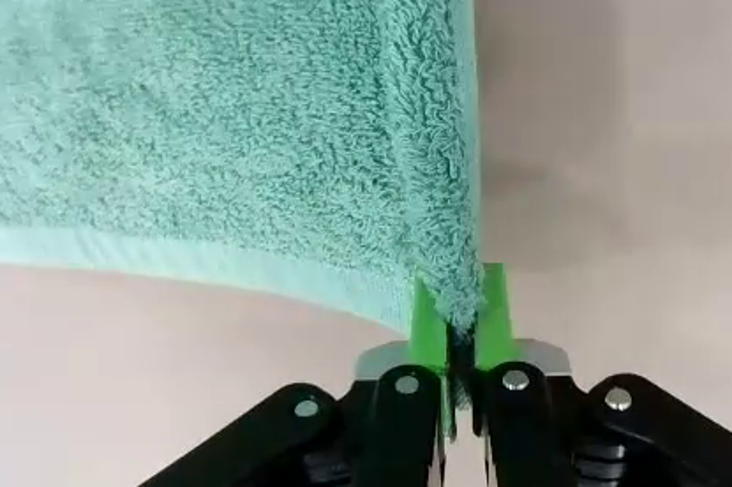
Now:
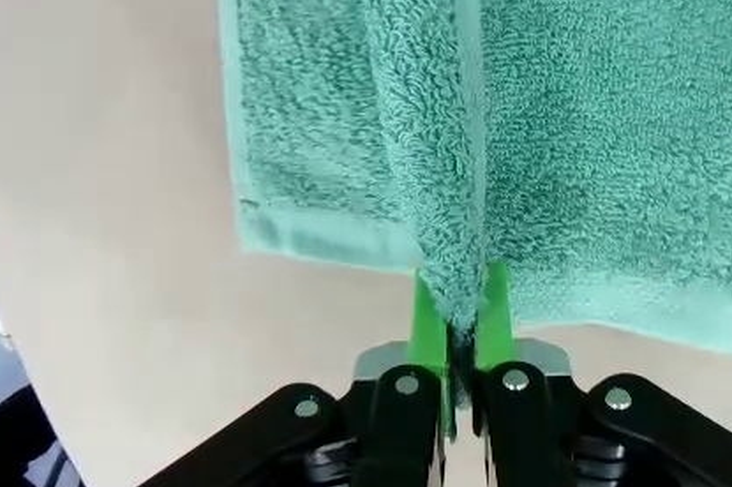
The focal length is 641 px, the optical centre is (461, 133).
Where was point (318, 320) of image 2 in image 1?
out of view
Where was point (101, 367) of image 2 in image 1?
out of view
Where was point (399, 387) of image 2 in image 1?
on the gripper
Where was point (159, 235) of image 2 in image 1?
out of view
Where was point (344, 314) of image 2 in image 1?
out of view
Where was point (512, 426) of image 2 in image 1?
on the gripper
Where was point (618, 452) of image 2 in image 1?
on the gripper
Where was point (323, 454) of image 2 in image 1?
on the gripper
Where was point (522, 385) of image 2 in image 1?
on the gripper
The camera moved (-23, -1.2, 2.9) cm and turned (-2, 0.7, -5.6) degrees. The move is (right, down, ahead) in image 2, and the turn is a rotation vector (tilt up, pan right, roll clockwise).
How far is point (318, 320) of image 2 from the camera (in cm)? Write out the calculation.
Match in image 1: out of view, so can't triangulate
Estimated depth: about 20.3 cm
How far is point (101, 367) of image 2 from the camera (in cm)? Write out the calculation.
Match in image 1: out of view, so can't triangulate
Estimated depth: about 23.1 cm
